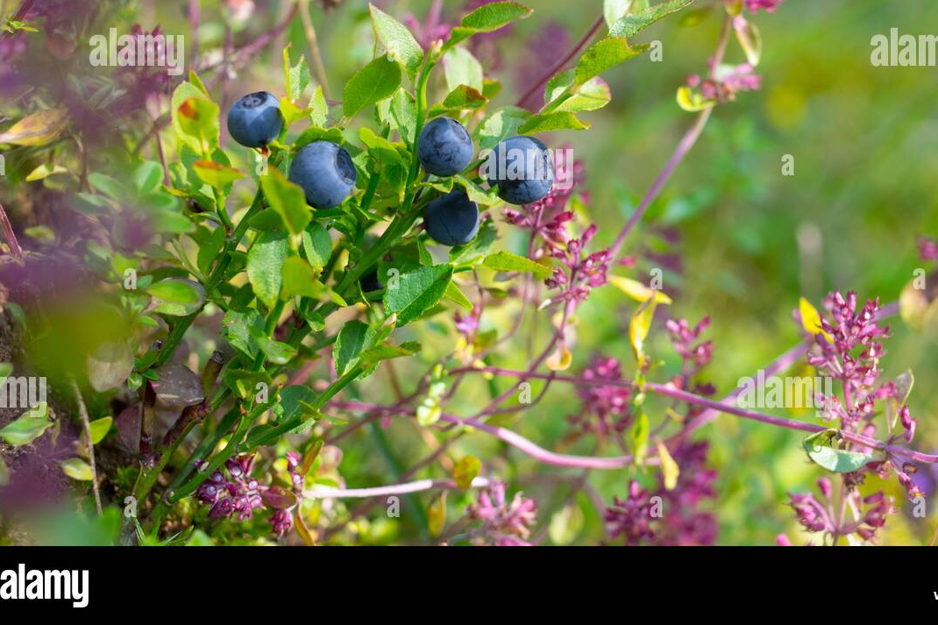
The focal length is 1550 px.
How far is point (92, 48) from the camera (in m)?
0.206
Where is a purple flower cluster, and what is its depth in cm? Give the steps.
Position in the image: (857, 415)
Edges: (851, 291), (860, 535)
Span in pixels = √((860 − 851)² + (535 − 291)²) = 244 px
Physical span ≈ 3.0 cm
Distance = focal length × physical span ÷ span in pixels = 1550 × 3.0 ÷ 244 = 19.1 cm
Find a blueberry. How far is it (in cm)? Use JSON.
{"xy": [519, 169], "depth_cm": 16.6}
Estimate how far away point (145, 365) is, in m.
0.179
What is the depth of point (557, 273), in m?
0.201
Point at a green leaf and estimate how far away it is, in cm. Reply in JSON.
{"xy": [486, 20], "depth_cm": 16.6}
